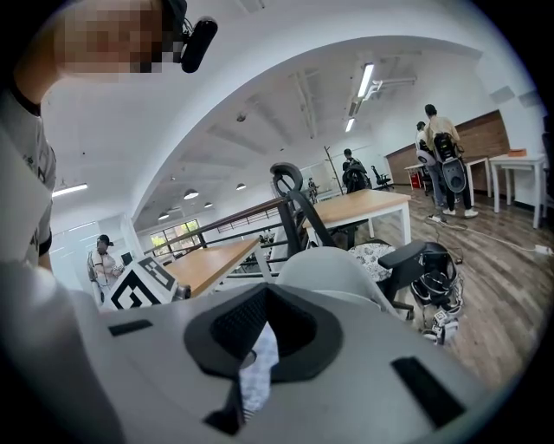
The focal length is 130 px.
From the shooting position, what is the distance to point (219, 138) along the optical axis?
342.2 centimetres

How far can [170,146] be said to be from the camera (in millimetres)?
1362

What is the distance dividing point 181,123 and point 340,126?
18.910 ft

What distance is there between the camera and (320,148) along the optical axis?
500.3 cm

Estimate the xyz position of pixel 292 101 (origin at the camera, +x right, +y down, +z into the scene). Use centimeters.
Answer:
(52.9, -321.2, 278.9)

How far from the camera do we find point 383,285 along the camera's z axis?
46.8cm

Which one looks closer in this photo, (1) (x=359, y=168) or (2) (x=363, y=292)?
(2) (x=363, y=292)

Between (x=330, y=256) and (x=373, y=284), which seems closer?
(x=373, y=284)

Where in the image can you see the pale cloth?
[257,373]

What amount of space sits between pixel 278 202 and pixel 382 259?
84.5 cm

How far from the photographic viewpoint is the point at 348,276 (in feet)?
1.09

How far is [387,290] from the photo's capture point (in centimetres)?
43.3

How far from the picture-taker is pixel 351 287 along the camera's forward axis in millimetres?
322

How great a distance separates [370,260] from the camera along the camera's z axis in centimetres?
68.9

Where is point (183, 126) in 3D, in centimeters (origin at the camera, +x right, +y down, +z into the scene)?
(-107.3, -115.3, 120.0)

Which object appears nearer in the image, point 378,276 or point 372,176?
point 378,276

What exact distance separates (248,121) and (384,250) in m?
4.15

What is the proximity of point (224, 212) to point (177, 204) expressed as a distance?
91.26 inches
